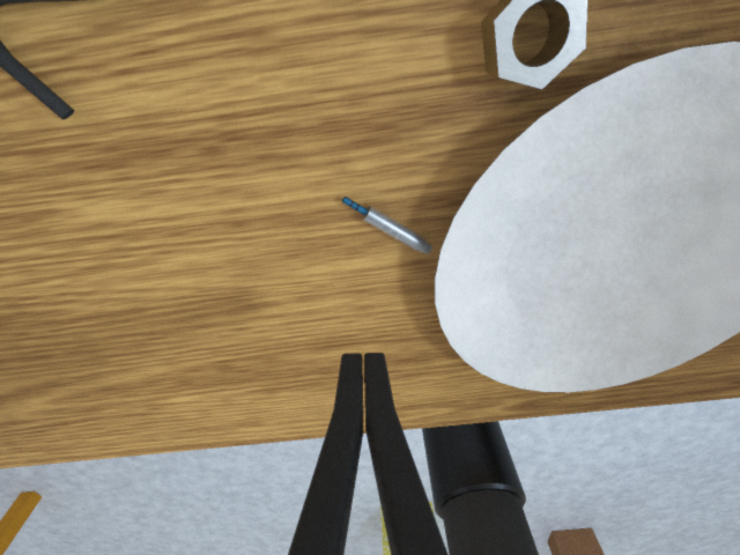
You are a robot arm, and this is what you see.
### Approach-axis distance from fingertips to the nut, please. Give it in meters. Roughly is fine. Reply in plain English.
The approach-axis offset between the TCP and the nut is 0.06 meters.

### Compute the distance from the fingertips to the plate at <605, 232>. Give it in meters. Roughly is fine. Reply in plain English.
The straight-line distance between the gripper tips and the plate is 0.15 meters.

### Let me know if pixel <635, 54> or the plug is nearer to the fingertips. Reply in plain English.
Comparing distances from the fingertips to pixel <635, 54> and to the plug, the shorter one belongs to the plug.

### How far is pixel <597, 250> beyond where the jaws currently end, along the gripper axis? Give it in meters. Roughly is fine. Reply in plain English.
The gripper's remaining advance to be level with pixel <597, 250> is 0.07 meters.

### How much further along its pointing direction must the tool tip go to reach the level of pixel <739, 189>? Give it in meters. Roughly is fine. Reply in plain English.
The remaining forward travel before the fingers are even with pixel <739, 189> is 0.06 meters.

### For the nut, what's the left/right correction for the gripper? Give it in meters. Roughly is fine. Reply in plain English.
The TCP must translate sideways to align with the nut, by 0.08 meters to the right.

